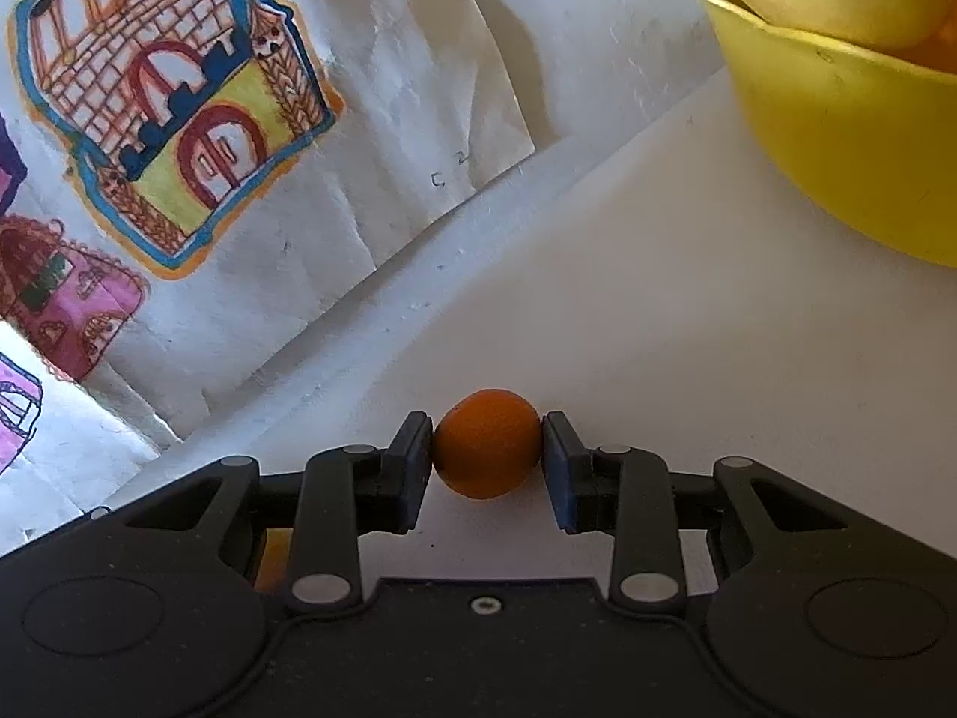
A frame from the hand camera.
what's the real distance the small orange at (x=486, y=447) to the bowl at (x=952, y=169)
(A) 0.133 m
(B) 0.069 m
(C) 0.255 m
(A)
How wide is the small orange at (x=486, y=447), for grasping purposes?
0.030 m.
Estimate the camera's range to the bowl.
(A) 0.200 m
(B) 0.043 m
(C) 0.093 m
(C)
